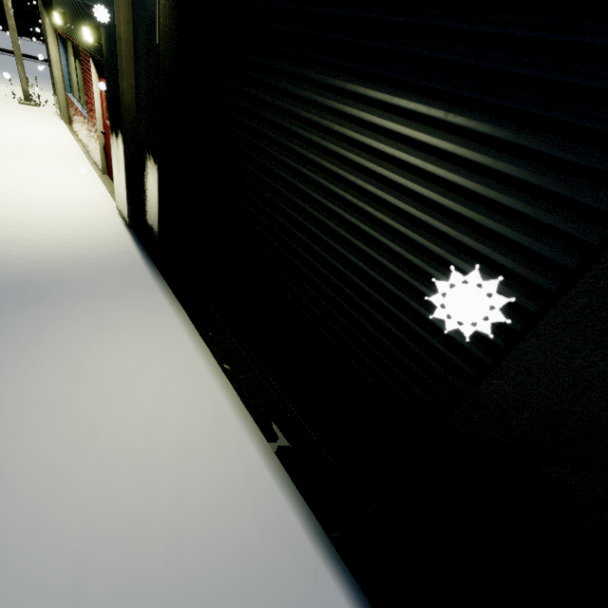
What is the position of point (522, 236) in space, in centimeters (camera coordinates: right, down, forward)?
(116, -36, 160)

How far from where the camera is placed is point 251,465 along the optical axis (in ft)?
9.78

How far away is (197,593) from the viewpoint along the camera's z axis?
2174 millimetres

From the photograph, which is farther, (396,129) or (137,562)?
(137,562)

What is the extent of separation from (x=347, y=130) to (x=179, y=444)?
316 cm

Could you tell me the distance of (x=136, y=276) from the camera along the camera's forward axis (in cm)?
477

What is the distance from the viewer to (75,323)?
148 inches

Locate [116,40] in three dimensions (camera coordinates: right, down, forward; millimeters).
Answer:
(-2652, -3726, 4297)

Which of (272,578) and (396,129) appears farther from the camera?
(272,578)

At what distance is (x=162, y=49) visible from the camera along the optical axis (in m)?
3.82

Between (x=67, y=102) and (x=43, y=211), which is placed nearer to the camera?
(x=43, y=211)

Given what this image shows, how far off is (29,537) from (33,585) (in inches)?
12.3

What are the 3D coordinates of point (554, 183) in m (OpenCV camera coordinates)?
(1.21, -0.58, 1.47)

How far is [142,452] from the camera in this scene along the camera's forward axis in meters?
2.81

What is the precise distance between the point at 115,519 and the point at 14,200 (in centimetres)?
611

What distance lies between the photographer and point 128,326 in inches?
155

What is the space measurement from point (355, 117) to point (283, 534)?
11.2ft

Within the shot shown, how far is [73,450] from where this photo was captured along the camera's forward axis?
2678 mm

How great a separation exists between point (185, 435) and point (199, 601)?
127 centimetres

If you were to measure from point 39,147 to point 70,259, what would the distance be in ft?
18.4

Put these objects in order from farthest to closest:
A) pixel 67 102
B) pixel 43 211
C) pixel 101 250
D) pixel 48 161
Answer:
pixel 67 102
pixel 48 161
pixel 43 211
pixel 101 250

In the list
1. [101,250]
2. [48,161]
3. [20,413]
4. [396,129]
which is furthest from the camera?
[48,161]

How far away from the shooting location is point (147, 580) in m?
2.16
